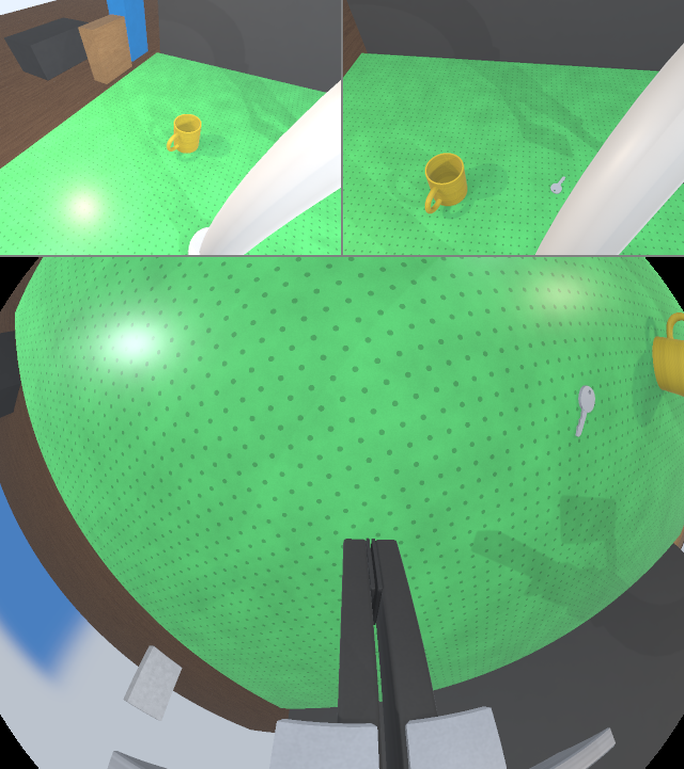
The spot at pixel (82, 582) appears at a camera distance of 53.7 inches.
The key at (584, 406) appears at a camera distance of 4.5 inches.
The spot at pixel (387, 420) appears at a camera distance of 5.5 inches.
